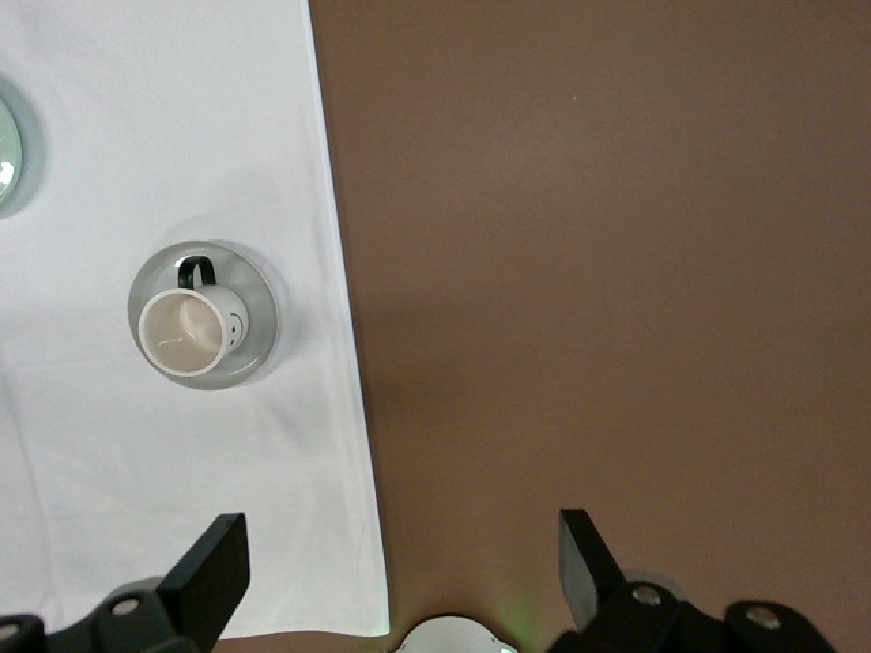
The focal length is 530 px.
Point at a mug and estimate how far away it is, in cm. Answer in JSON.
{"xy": [192, 325], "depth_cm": 63.9}
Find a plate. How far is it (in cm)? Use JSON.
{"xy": [234, 271], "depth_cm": 63.0}
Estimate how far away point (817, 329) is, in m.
0.625
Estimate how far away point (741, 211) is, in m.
0.603
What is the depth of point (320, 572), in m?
0.711
